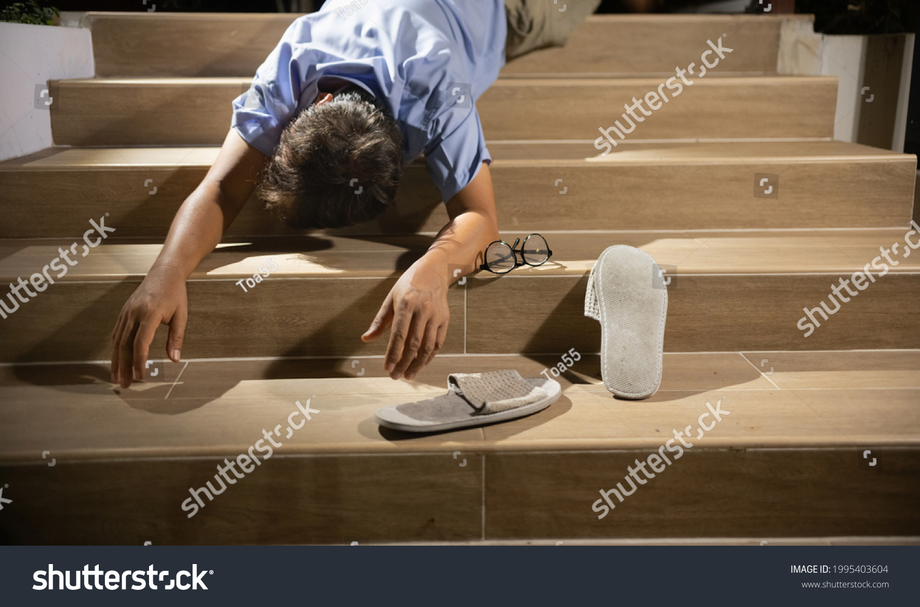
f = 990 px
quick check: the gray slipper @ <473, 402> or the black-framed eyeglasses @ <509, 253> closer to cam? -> the gray slipper
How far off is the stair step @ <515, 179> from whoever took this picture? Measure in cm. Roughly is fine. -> approximately 183 cm
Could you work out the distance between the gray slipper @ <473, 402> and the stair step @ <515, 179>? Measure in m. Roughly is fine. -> approximately 0.56 m
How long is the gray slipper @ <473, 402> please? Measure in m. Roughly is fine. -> approximately 0.27 m
